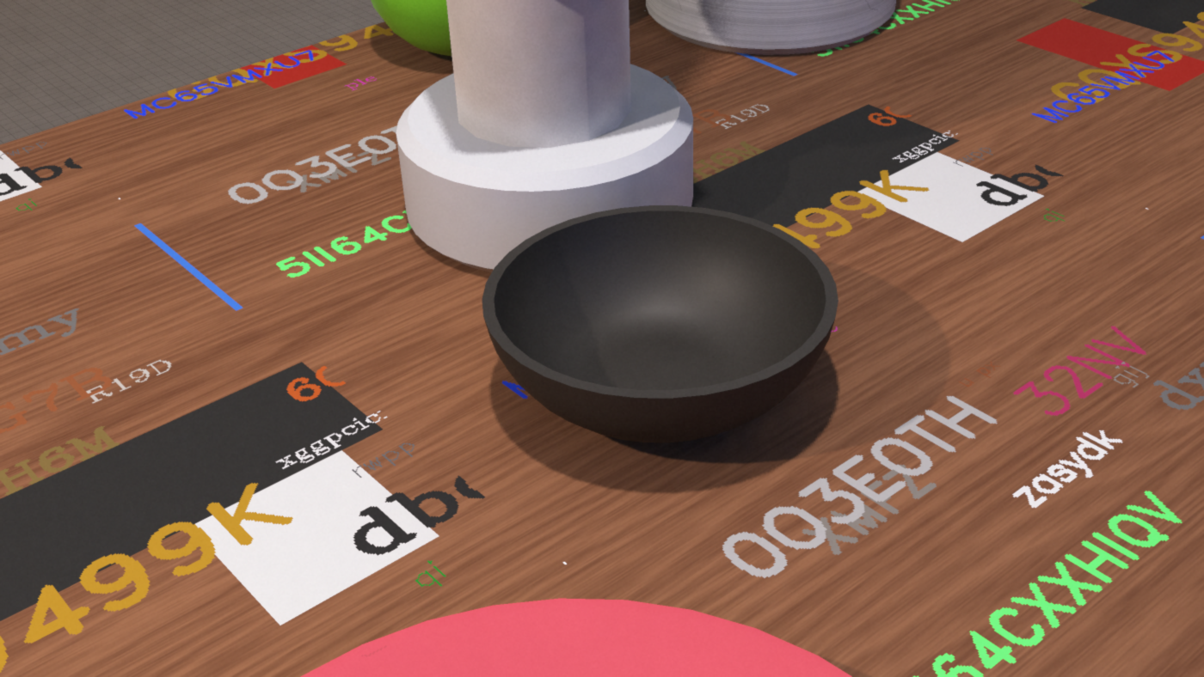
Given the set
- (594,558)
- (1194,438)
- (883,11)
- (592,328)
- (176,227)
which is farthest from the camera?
(883,11)

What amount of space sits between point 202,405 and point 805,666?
0.597 feet

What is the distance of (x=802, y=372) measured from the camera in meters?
0.329

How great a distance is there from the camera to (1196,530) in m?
0.315

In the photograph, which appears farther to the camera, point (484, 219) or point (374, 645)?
point (484, 219)

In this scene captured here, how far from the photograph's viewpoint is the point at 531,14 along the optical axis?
38.3 cm

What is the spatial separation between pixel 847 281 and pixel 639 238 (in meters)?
0.065

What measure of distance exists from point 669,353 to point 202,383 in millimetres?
126

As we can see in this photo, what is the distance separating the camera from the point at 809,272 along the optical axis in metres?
0.359

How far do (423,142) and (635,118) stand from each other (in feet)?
0.209

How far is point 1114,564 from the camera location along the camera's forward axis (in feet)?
1.007

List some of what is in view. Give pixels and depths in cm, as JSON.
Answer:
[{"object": "bowl", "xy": [660, 320], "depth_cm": 38.4}]

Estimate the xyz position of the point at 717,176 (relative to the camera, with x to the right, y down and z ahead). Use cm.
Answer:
(3.8, -5.4, 46.2)

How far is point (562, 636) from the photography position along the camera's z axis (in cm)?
27.5

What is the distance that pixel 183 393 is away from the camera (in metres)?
0.372

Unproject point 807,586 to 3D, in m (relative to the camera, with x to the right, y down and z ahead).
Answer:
(0.045, 0.054, 0.305)

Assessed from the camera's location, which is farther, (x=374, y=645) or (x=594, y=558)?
(x=594, y=558)

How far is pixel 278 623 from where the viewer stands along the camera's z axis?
0.987ft
